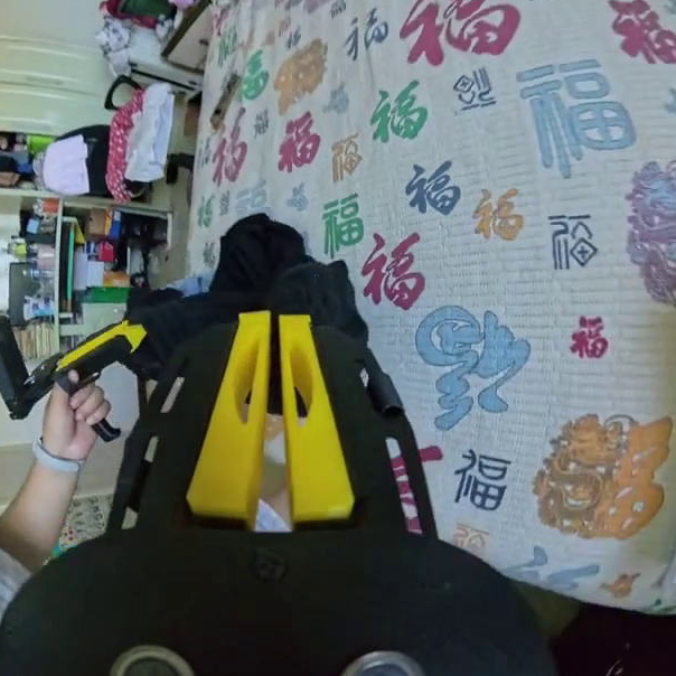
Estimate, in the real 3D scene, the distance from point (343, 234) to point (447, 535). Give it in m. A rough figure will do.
0.45 m
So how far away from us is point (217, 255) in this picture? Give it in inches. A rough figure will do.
29 in
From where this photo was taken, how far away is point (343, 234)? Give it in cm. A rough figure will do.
47 cm
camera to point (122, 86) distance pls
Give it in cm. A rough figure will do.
98 cm
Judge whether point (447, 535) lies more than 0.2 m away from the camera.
yes
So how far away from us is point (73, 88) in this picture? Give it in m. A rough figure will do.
1.16 m
